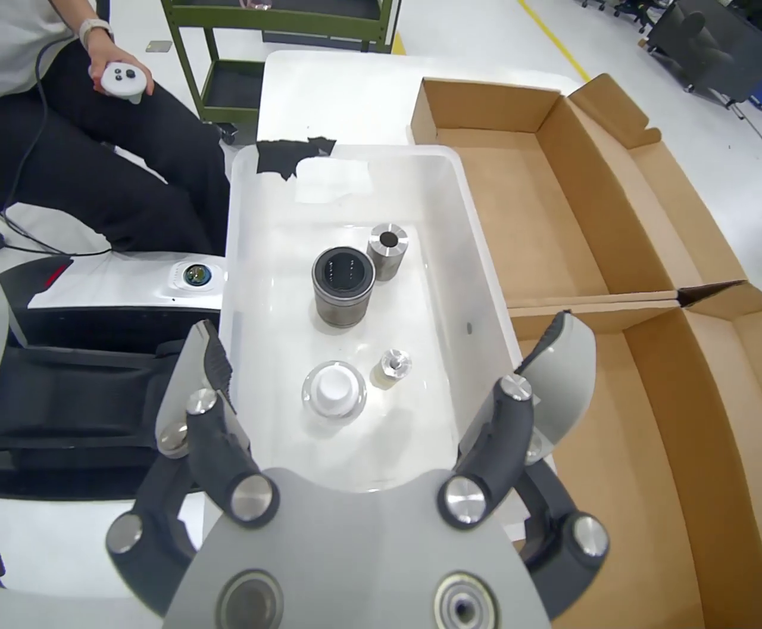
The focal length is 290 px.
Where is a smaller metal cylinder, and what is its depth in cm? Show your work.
Position in the image: (387, 250)
Endpoints: (368, 244), (402, 259)
Apparent span = sqrt((402 - 368)^2 + (259 - 244)^2) = 37 px
Actual span: about 3.5 cm
Distance = focal length * actual span / apparent span = 290 * 3.5 / 37 = 27.4 cm
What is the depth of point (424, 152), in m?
0.254
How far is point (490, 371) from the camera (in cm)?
20.9
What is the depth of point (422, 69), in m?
0.476
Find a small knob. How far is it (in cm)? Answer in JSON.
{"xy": [393, 365], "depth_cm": 22.7}
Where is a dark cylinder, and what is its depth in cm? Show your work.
Position in the image: (344, 291)
Endpoints: (314, 287), (372, 287)
Apparent span = 372 - 314 = 58 px
Actual span: about 4.6 cm
Distance = focal length * actual span / apparent span = 290 * 4.6 / 58 = 23.0 cm
